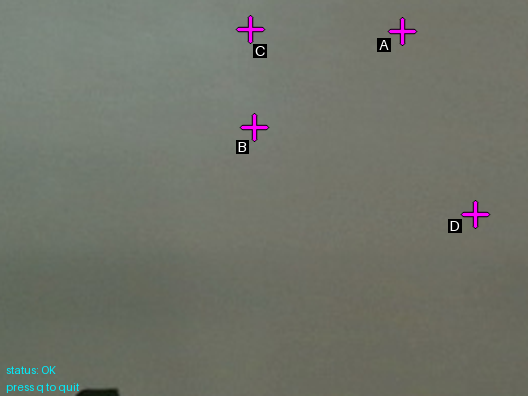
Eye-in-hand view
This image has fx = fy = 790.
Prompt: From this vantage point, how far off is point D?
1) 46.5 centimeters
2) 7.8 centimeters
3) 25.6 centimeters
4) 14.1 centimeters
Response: 1

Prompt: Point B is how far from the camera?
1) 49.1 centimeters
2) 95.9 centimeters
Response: 1

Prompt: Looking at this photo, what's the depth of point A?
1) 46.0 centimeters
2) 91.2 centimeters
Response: 1

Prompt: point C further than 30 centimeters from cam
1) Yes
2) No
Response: 1

